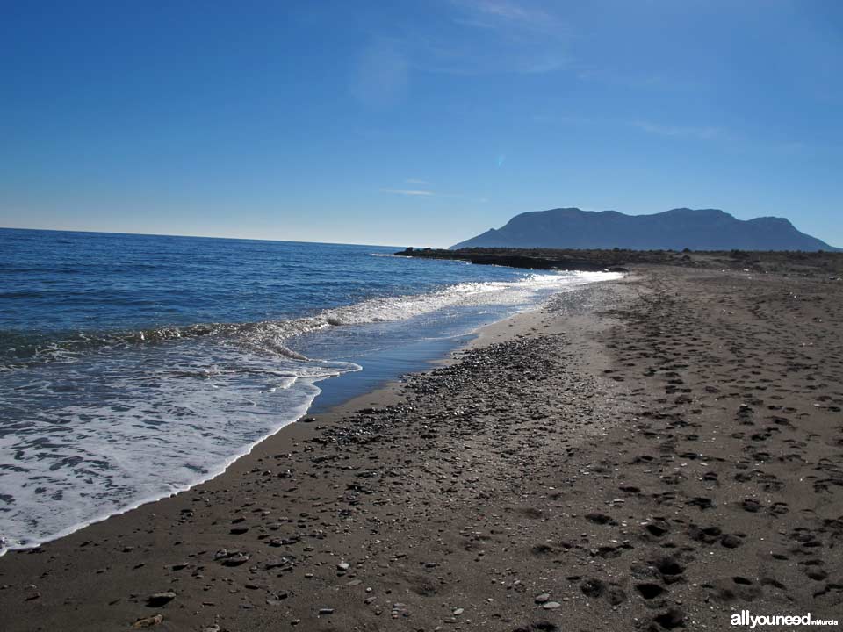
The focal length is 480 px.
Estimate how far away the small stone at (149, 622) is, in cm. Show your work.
Opposite edges: (132, 626), (163, 617)
Real size ~ 20.5 cm
Size in pixels = sqrt((163 - 132)**2 + (626 - 617)**2) = 32 px
Distance from the camera = focal length * real size / size in pixels = 480 * 20.5 / 32 = 307.5 cm
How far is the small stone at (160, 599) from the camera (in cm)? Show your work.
Opposite edges: (145, 603), (175, 595)
Real size ~ 21.5 cm
Size in pixels = sqrt((175 - 145)**2 + (603 - 595)**2) = 31 px
Distance from the camera = focal length * real size / size in pixels = 480 * 21.5 / 31 = 332.9 cm
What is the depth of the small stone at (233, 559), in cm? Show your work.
Opposite edges: (222, 565), (247, 555)
Real size ~ 21.1 cm
Size in pixels = sqrt((247 - 222)**2 + (565 - 555)**2) = 27 px
Distance from the camera = focal length * real size / size in pixels = 480 * 21.1 / 27 = 375.1 cm
